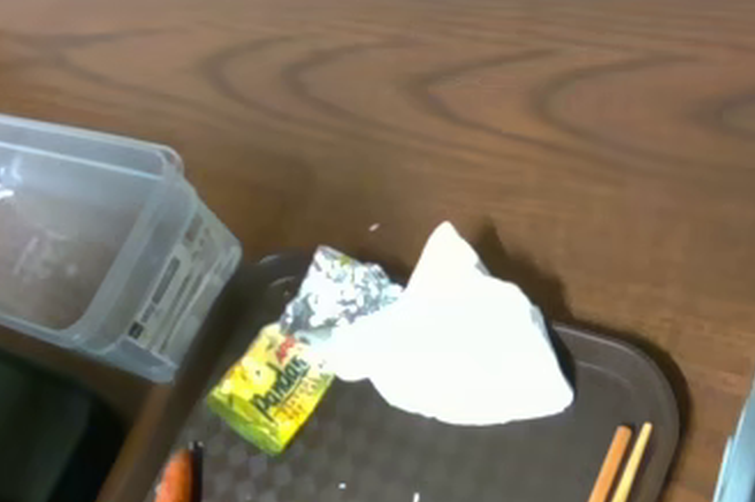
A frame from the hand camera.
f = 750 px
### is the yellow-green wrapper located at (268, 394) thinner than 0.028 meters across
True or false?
False.

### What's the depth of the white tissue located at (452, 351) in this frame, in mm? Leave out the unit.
406

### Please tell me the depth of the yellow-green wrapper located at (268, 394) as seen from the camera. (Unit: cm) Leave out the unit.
45.3

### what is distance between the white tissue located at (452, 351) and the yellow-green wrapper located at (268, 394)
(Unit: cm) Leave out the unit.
12.2

